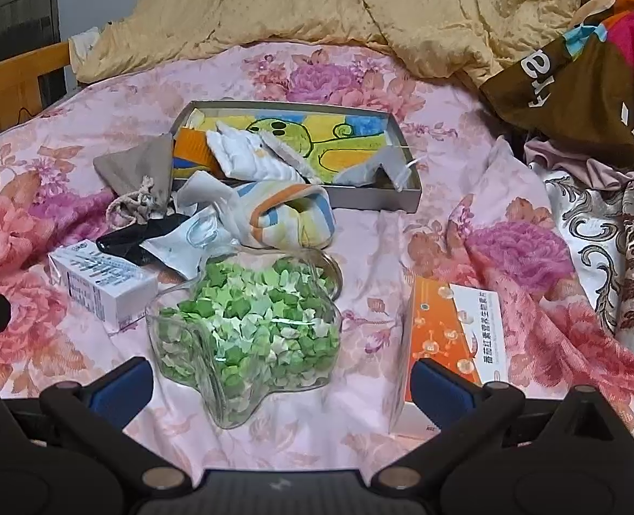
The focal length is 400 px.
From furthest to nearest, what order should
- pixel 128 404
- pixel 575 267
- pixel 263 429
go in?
pixel 575 267 > pixel 263 429 > pixel 128 404

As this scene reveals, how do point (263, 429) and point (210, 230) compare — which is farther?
point (210, 230)

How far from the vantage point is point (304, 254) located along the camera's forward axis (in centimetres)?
35.0

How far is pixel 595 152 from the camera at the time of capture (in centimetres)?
44.5

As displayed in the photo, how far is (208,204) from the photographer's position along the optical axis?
0.379m

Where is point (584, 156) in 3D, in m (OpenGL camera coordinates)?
(0.384, 0.143, -0.469)

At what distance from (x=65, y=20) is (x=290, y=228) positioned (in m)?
1.583

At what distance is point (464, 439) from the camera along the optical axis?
6.7 cm

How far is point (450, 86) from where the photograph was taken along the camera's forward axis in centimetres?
69.1

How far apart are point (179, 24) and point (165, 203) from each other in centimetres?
69.6

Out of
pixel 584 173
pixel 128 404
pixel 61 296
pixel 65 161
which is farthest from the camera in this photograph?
pixel 584 173

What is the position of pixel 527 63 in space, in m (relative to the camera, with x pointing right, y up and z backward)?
(0.364, 0.326, -0.559)

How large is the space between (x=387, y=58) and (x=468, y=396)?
0.764 meters

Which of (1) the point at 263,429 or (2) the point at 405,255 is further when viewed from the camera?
(2) the point at 405,255

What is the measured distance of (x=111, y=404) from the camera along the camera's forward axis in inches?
3.66

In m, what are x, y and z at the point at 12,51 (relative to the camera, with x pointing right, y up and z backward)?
(-1.397, 0.987, -1.302)

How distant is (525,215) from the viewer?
43.5 centimetres

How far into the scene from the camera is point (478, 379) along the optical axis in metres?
0.252

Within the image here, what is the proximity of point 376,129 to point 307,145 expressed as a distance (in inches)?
5.27

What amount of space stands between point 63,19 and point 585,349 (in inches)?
73.80

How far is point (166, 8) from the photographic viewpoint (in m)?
0.889

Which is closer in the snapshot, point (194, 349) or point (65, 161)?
point (194, 349)

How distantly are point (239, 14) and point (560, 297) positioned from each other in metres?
0.823
